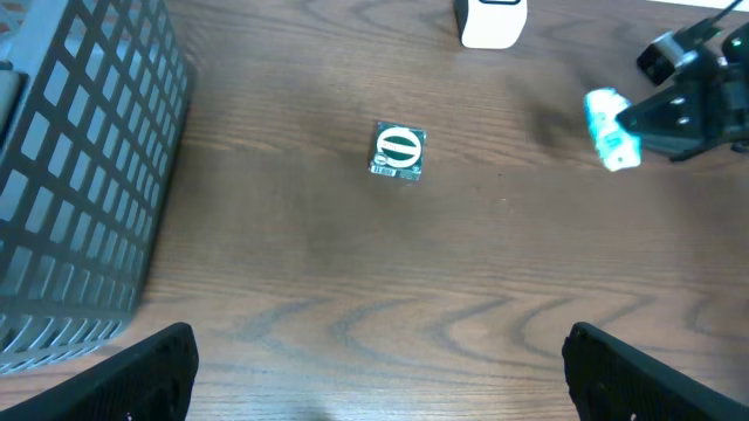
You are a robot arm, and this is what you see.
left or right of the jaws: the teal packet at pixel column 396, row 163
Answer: My answer: right.
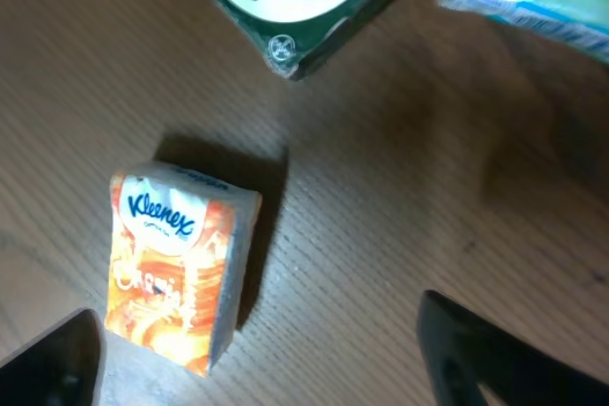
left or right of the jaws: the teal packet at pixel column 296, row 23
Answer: My answer: right.
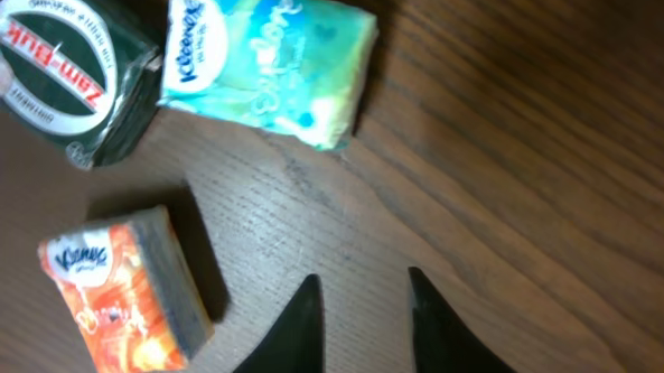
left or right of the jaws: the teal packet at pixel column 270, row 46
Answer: My answer: left.
